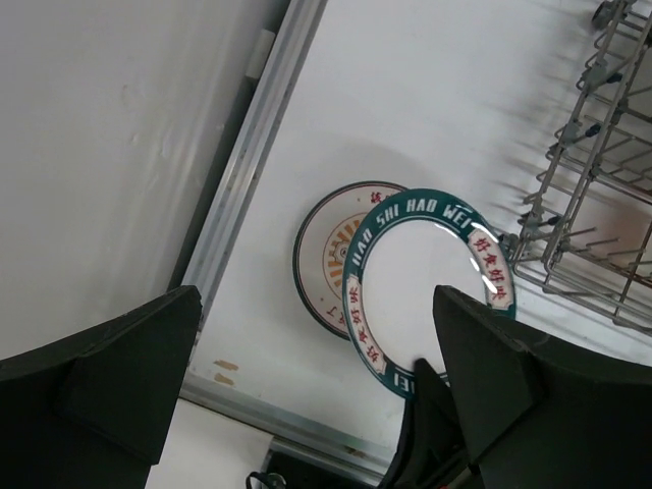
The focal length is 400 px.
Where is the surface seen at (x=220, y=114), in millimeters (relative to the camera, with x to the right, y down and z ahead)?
(-150, -188, 550)

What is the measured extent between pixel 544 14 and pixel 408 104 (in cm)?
22.0

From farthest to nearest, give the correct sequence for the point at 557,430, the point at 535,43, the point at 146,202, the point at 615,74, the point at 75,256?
1. the point at 535,43
2. the point at 615,74
3. the point at 146,202
4. the point at 75,256
5. the point at 557,430

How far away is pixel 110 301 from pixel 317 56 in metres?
0.397

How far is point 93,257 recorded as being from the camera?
38.1cm

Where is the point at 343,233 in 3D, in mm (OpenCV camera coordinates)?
(19, -21, 500)

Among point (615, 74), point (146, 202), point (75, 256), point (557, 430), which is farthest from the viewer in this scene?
point (615, 74)

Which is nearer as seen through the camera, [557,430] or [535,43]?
[557,430]

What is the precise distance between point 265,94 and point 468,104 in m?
0.270

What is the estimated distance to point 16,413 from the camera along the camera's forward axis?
63 millimetres

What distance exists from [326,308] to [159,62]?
315 mm

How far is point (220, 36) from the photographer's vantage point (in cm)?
47.7

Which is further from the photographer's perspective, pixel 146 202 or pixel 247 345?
pixel 247 345

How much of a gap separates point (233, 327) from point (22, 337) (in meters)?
0.225

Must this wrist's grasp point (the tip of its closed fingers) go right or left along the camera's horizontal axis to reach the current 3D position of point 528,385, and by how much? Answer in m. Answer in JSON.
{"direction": "right", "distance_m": 0.044}

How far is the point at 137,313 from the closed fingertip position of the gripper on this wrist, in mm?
61

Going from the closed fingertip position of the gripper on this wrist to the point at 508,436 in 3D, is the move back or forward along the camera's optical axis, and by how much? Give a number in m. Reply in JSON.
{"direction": "back", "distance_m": 0.065}

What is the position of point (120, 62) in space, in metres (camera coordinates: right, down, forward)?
(-0.174, -0.156, 0.329)

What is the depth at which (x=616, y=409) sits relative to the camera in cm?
5.2

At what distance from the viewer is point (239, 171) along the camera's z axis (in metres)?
0.537

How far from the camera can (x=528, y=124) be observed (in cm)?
51.4

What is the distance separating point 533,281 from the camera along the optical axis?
493 mm

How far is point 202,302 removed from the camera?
530 mm

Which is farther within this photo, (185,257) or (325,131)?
(185,257)

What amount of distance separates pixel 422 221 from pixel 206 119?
314 millimetres

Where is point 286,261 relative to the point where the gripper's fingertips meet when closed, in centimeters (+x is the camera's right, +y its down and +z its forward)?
(-4.8, -0.2, 36.1)

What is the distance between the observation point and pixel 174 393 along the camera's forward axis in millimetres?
126
